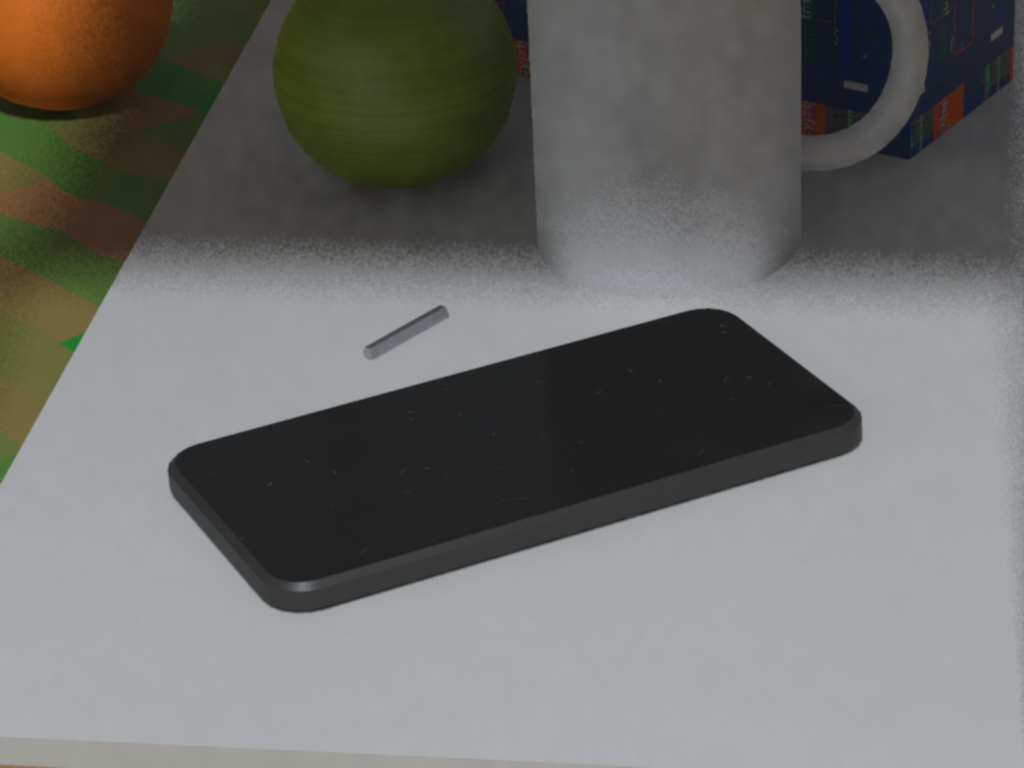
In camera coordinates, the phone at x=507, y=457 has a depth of 0.806 m.
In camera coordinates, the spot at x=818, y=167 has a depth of 0.922 m.
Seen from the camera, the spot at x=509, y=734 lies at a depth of 0.715 m.
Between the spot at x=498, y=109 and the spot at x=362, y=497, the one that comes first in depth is the spot at x=362, y=497.
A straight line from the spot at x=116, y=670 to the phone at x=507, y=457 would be 0.117 m long.
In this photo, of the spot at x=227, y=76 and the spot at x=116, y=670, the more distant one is the spot at x=227, y=76.
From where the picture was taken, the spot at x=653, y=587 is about 0.766 m away.
